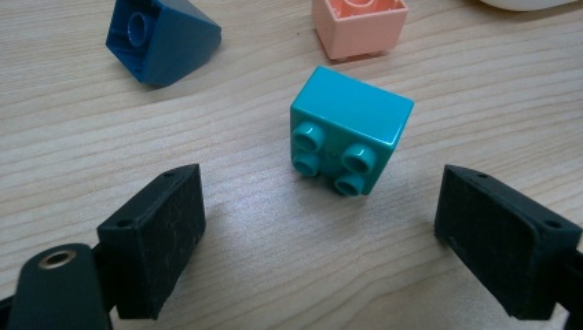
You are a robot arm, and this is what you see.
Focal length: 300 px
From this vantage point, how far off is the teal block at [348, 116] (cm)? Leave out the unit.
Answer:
8.6
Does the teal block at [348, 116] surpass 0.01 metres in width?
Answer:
Yes
